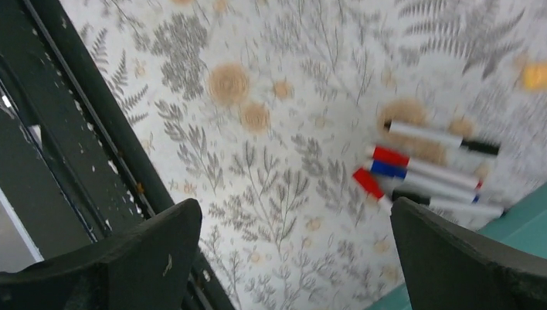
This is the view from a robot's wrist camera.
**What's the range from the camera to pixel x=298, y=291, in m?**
Roughly 0.329 m

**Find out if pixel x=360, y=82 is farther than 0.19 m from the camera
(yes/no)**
Yes

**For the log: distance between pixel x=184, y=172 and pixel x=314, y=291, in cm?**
Roughly 17.7 cm

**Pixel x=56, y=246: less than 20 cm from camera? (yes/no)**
No

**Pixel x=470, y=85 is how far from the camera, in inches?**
Roughly 11.8 in

